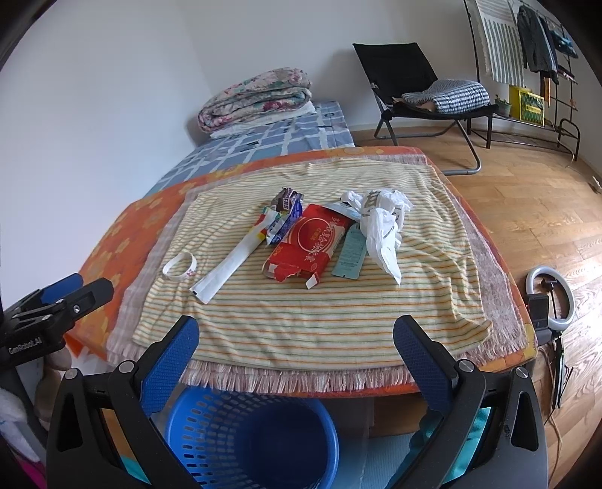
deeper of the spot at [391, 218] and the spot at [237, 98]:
The spot at [237, 98].
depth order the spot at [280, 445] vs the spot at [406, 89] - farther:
The spot at [406, 89].
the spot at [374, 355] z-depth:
22 cm.
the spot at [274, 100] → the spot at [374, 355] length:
141 cm.
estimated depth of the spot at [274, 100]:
118 cm.
